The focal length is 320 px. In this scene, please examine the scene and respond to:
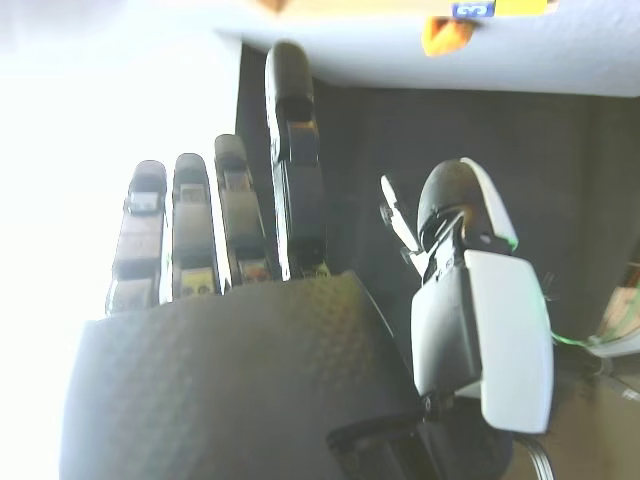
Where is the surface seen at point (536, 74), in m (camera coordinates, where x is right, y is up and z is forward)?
(0.340, 0.279, 0.487)

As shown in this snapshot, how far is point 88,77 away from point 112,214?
16.6 cm

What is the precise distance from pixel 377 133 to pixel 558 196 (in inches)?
16.92

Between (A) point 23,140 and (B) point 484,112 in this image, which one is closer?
(A) point 23,140

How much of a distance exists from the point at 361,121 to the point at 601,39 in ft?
1.548

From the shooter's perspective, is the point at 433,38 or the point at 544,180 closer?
the point at 433,38

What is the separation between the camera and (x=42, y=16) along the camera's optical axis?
1.037ft

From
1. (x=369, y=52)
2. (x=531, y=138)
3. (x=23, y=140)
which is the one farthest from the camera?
(x=531, y=138)

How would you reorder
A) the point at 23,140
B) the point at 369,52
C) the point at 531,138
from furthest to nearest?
the point at 531,138 > the point at 369,52 > the point at 23,140

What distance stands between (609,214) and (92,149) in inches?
39.91

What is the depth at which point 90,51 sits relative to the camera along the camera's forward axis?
0.358 m

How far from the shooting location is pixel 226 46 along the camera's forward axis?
0.490 m

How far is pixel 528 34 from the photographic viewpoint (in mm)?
344

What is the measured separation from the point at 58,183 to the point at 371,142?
1.962 ft

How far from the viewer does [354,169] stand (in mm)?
764

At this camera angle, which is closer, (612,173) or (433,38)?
(433,38)

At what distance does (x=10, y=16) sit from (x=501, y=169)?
2.609ft

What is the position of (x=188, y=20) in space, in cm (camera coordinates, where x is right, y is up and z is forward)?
(-18.8, 31.8, 42.7)

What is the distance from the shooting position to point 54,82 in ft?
1.115

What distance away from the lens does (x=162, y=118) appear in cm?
43.6

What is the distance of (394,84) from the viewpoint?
67.9cm

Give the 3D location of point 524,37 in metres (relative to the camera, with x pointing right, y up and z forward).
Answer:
(0.235, 0.247, 0.355)

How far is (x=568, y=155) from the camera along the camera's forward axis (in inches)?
26.38
